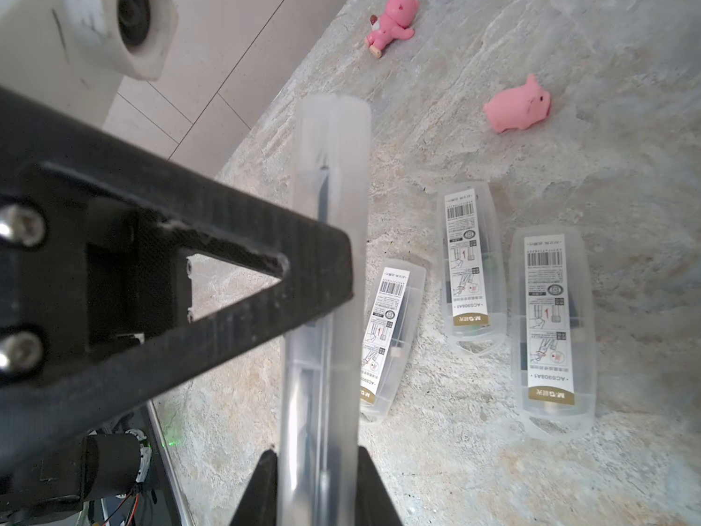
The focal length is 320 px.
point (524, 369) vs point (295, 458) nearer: point (295, 458)
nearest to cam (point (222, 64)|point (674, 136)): point (674, 136)
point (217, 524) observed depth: 29.4 centimeters
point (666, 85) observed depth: 27.2 centimeters
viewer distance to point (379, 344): 28.1 centimeters
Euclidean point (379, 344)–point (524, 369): 10.7 centimeters
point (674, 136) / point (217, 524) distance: 49.3 centimeters
